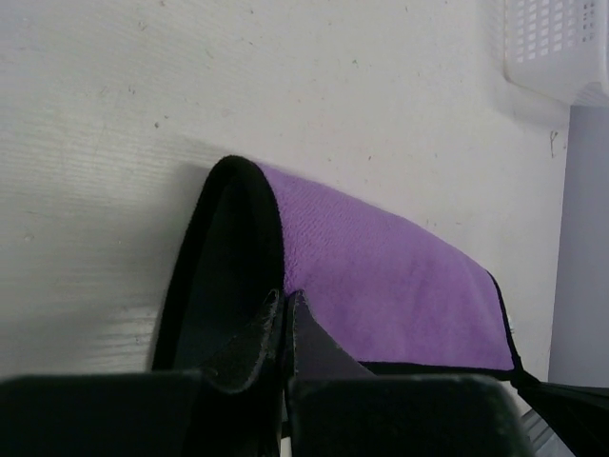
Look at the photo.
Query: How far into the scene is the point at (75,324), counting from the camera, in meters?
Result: 0.158
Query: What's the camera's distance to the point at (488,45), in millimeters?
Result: 419
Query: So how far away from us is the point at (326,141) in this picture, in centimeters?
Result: 25.4
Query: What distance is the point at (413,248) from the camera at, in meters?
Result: 0.242
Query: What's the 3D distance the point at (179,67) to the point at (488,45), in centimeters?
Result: 38.0
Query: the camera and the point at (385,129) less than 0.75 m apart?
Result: yes
